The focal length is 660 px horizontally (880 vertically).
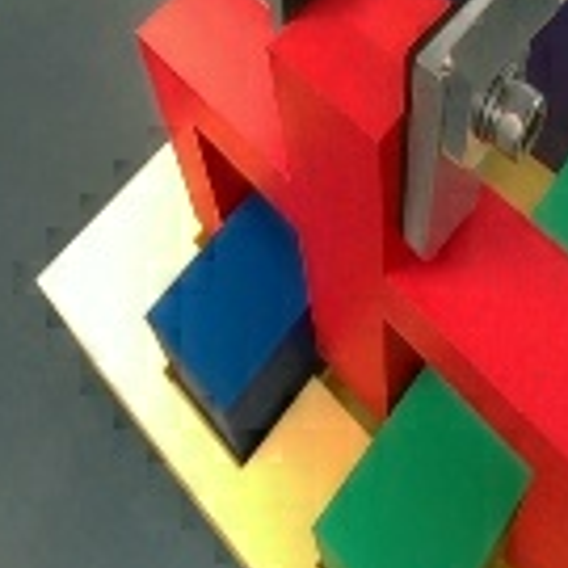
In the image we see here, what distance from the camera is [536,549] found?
6.67 inches

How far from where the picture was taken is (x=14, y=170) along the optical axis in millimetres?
349

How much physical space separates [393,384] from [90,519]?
14.0 centimetres

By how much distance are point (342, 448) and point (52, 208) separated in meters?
0.197

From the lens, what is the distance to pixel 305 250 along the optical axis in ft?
0.596

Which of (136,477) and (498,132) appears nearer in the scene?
(498,132)

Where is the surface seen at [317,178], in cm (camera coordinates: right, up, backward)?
(0.8, 1.8, -15.4)

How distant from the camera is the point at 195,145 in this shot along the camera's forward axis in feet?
0.663

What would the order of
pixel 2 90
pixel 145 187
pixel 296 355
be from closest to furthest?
pixel 296 355 → pixel 145 187 → pixel 2 90

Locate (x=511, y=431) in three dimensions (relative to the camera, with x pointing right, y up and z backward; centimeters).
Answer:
(5.2, -2.5, -14.6)

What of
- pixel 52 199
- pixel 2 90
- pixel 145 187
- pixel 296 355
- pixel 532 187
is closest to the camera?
pixel 296 355

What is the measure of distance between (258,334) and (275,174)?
4.0 cm

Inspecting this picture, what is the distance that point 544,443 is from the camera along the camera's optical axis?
0.135 m

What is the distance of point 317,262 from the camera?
17.9cm

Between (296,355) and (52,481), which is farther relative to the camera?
(52,481)

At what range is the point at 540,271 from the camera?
15.1 centimetres

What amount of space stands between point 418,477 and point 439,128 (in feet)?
0.253

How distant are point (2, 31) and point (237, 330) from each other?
0.276 metres

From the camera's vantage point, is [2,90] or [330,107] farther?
[2,90]

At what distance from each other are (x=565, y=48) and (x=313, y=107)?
11.0cm

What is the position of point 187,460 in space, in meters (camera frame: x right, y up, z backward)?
(-0.030, -0.042, -0.212)

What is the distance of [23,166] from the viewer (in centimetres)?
34.9

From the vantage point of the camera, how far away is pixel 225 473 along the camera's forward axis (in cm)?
20.8
